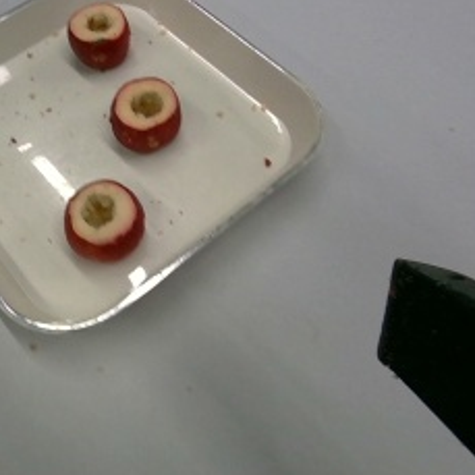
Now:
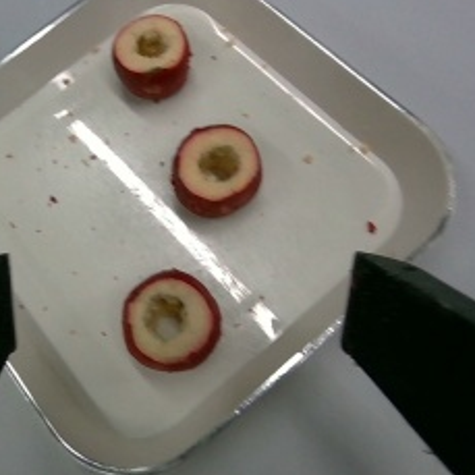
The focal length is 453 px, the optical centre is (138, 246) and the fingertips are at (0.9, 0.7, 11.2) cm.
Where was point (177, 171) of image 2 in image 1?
[114, 109]
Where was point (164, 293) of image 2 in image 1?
[98, 192]
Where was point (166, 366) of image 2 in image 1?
[98, 249]
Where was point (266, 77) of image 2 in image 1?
[190, 57]
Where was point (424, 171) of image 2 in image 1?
[303, 117]
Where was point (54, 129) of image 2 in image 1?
[18, 89]
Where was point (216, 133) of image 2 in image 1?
[146, 83]
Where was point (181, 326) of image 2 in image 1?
[111, 218]
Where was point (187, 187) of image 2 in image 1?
[120, 119]
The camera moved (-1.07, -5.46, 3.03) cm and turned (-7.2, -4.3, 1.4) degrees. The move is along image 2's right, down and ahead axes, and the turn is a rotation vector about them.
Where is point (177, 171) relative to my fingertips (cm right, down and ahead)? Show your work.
In image 1: (114, 109)
Lens distortion: small
Corrected for the turn = (114, 109) rotated by (7.2, 4.3, -1.4) degrees = (144, 45)
Parallax in y = 45 - 171 = -126 px
Pixels from centre = 45 - 246 = -201 px
Depth = (focal length * move down - pixels from centre * move ahead) / parallax = (453 * (-5.46) - (-201) * 3.03) / (-126) = (-2473.38 - (-609.03)) / (-126) = -1864.35 / (-126) = 14.8 cm
Right of the camera = (x - centre x) * depth / focal length = (177 - 138) * 14.8 / 453 = 1.3 cm
Down from the camera = (y - centre y) * depth / focal length = (171 - 246) * 14.8 / 453 = -2.5 cm
Offset = (right, down, depth) - fingertips = (1.3, -2.5, 14.8) - (0.9, 0.7, 11.2) = (0.4, -3.2, 3.6) cm
Is that point where the fingertips would close? no
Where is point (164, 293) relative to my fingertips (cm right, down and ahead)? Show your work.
In image 1: (98, 192)
Lens distortion: small
Corrected for the turn = (98, 192) rotated by (7.2, 4.3, -1.4) degrees = (130, 134)
Parallax in y = 134 - 293 = -159 px
Pixels from centre = 134 - 246 = -112 px
Depth = (focal length * move down - pixels from centre * move ahead) / parallax = (453 * (-5.46) - (-112) * 3.03) / (-159) = (-2473.38 - (-339.36)) / (-159) = -2134.02 / (-159) = 13.4 cm
Right of the camera = (x - centre x) * depth / focal length = (164 - 138) * 13.4 / 453 = 0.8 cm
Down from the camera = (y - centre y) * depth / focal length = (293 - 246) * 13.4 / 453 = 1.4 cm
Offset = (right, down, depth) - fingertips = (0.8, 1.4, 13.4) - (0.9, 0.7, 11.2) = (-0.1, 0.7, 2.2) cm
Is that point where the fingertips would close? no
